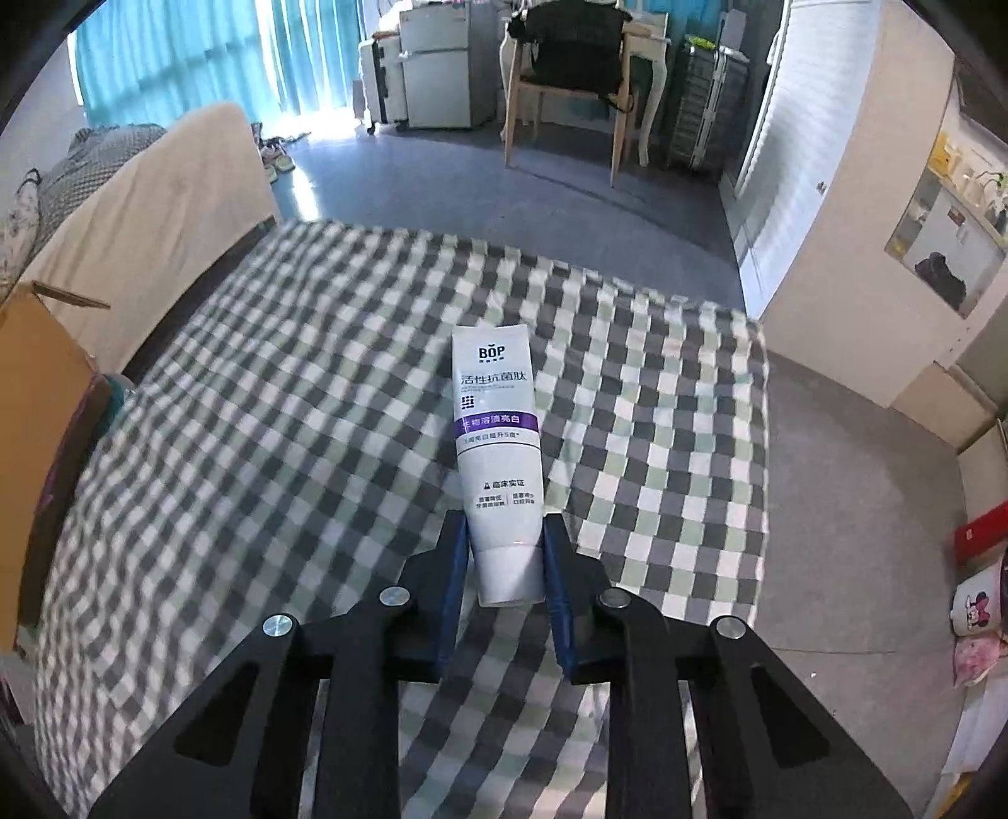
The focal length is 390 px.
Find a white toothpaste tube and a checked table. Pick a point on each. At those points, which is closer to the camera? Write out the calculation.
White toothpaste tube: pixel (498, 441), depth ≈ 12.3 cm
Checked table: pixel (252, 441), depth ≈ 16.6 cm
Depths: 12.3 < 16.6
Closer: white toothpaste tube
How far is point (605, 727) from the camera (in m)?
0.104
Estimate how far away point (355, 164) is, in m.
1.532
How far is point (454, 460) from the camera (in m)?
0.159
